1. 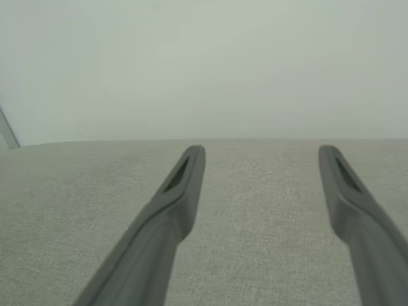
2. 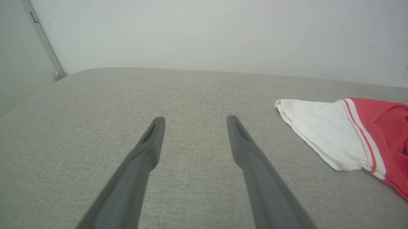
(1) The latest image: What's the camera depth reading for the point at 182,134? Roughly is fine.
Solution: 215 millimeters
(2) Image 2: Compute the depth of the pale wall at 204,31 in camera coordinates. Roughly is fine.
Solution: 523 millimeters
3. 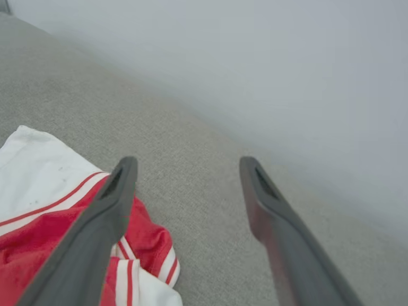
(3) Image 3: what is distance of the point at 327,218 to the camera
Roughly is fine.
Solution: 331 millimeters
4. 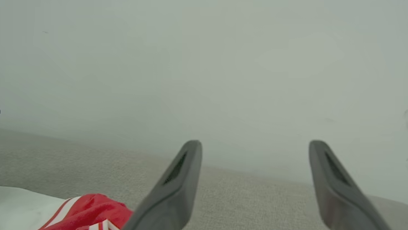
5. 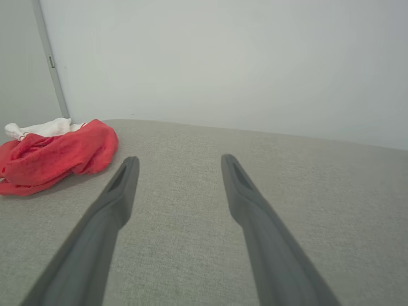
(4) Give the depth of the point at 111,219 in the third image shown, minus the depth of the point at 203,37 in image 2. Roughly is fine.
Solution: -454 millimeters
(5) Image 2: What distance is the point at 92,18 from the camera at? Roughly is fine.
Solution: 522 millimeters
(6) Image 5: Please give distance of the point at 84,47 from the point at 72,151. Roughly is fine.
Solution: 532 millimeters
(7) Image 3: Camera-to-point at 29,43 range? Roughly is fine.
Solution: 446 millimeters
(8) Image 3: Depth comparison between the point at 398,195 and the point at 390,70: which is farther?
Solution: the point at 398,195
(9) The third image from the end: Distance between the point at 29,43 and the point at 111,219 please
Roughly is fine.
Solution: 520 millimeters
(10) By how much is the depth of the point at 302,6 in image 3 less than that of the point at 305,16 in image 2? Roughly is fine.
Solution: 88 millimeters
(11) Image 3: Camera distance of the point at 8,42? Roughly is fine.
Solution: 429 millimeters
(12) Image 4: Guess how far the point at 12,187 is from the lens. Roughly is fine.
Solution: 359 millimeters
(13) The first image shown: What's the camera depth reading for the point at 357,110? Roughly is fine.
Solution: 576 millimeters
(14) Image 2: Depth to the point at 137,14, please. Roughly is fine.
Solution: 504 millimeters
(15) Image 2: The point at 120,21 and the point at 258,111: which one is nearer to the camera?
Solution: the point at 258,111
